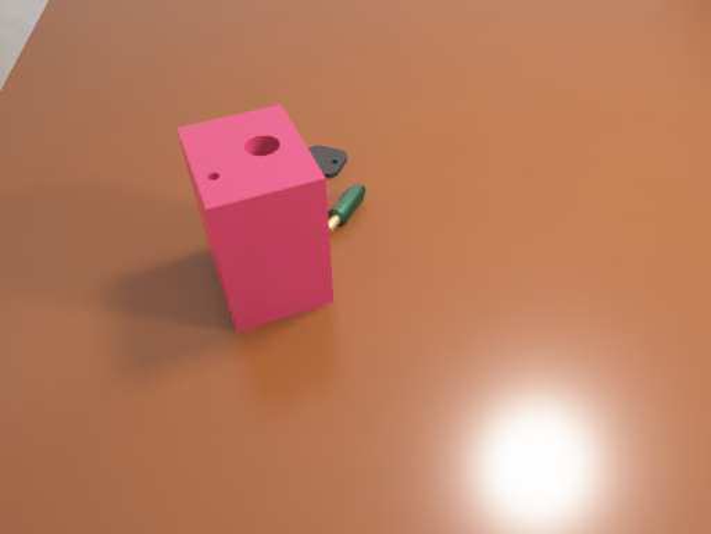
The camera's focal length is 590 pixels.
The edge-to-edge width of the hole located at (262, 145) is 16 millimetres.
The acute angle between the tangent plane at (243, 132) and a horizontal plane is 1 deg.
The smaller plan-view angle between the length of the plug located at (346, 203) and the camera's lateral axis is 63 deg.
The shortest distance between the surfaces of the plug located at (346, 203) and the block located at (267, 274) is 12 millimetres.
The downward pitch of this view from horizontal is 46 deg.
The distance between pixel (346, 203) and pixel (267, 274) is 85 millimetres.
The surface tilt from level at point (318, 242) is 90 deg.
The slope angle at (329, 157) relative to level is 1 deg.
